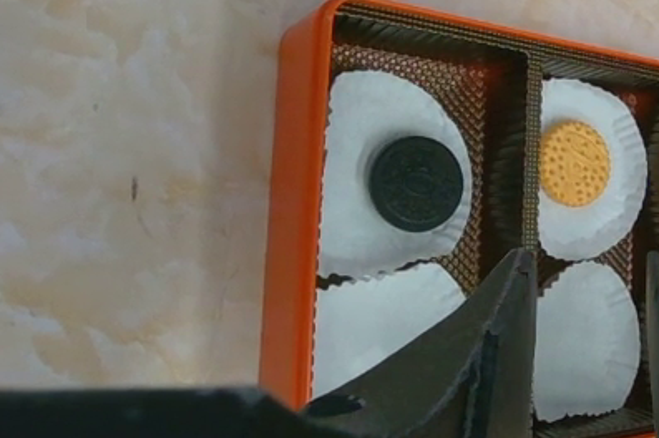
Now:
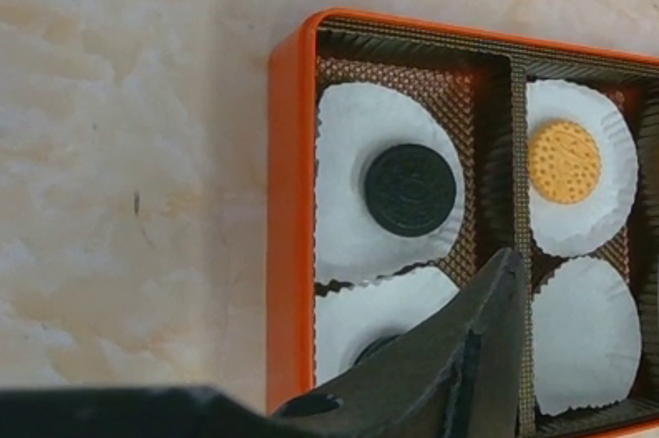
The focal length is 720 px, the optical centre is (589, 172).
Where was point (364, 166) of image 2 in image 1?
[370, 157]
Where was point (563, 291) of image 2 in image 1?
[565, 295]
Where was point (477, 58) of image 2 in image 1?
[493, 53]
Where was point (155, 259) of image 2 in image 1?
[151, 247]
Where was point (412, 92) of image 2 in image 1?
[424, 83]
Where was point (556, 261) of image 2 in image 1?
[560, 264]
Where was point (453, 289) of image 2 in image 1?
[455, 287]
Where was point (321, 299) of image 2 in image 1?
[321, 293]
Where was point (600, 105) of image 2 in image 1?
[613, 107]
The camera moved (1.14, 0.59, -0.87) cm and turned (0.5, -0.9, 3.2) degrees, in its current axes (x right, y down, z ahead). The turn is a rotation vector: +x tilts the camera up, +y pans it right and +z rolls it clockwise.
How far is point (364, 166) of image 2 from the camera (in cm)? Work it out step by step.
In image 1: (370, 157)
Lens distortion: small
Corrected for the turn = (370, 157) rotated by (-0.5, 0.9, -3.2) degrees = (382, 175)
Parallax in x = 382 − 364 = 18 px
Pixels from centre = 382 − 589 = -207 px
Depth = (focal length × move right − pixels from centre × move ahead) ÷ parallax = (720 × 1.14 − (-207) × (-0.87)) ÷ 18 = (820.8 − 180.09) ÷ 18 = 640.71 ÷ 18 = 35.6 cm
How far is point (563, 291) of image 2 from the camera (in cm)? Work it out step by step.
In image 1: (565, 295)
Lens distortion: small
Corrected for the turn = (565, 295) rotated by (-0.5, 0.9, -3.2) degrees = (583, 302)
Parallax in x = 583 − 563 = 20 px
Pixels from centre = 583 − 589 = -6 px
Depth = (focal length × move right − pixels from centre × move ahead) ÷ parallax = (720 × 1.14 − (-6) × (-0.87)) ÷ 20 = (820.8 − 5.22) ÷ 20 = 815.58 ÷ 20 = 40.8 cm
